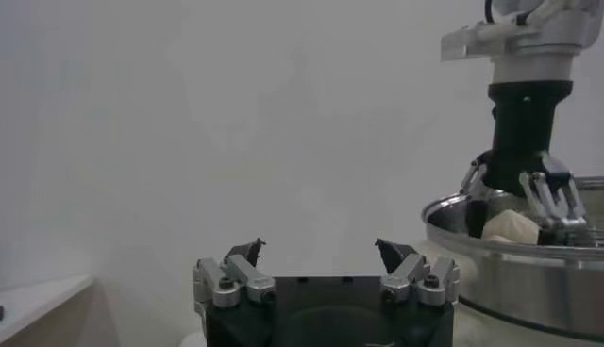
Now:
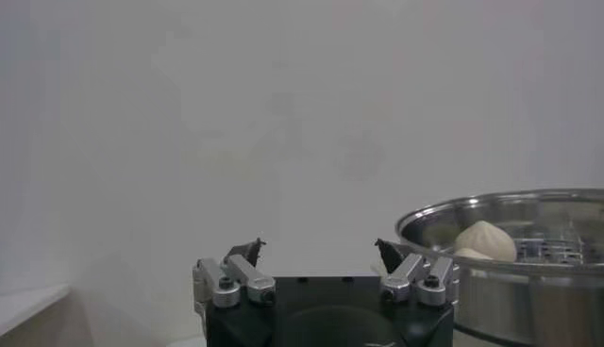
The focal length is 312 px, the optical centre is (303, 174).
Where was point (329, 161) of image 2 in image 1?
[348, 153]
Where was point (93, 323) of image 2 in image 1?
[117, 312]
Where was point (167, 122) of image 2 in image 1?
[187, 114]
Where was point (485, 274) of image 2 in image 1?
[517, 259]
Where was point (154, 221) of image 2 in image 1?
[174, 212]
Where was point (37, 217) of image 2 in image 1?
[63, 208]
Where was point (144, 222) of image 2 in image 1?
[165, 213]
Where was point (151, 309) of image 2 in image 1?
[172, 299]
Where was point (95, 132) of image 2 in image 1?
[118, 125]
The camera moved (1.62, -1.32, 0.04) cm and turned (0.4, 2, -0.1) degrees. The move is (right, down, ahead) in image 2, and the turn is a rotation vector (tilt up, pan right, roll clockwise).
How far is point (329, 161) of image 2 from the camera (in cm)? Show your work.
Same point in image 1: (348, 153)
Lens distortion: small
Without the rotation = (348, 153) rotated by (-0.4, -2, 0.1) degrees = (337, 155)
Parallax in x = 337 - 329 = 8 px, too small to triangulate
Depth ≈ 66.6 cm
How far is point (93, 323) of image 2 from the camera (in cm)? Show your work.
Same point in image 1: (117, 312)
Lens distortion: small
Without the rotation = (117, 312) rotated by (-0.4, -2, 0.1) degrees = (101, 317)
Parallax in x = 101 - 93 = 8 px, too small to triangulate
Depth ≈ 66.6 cm
